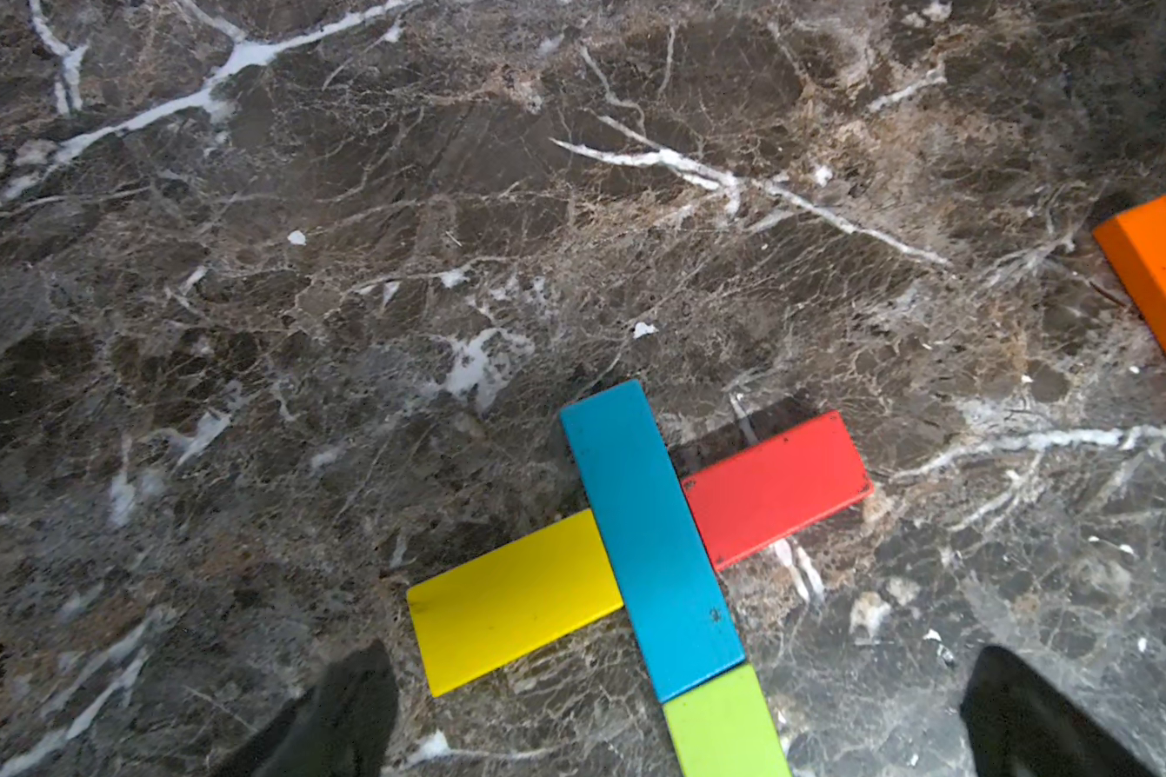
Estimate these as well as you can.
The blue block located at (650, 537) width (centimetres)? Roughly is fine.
3 centimetres.
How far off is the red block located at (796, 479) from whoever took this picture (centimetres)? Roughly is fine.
20 centimetres.
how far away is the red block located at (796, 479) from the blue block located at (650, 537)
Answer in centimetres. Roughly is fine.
5 centimetres.
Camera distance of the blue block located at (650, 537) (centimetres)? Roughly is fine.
19 centimetres.
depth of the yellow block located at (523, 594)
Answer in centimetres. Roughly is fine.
18 centimetres.
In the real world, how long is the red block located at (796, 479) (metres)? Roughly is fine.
0.06 metres.
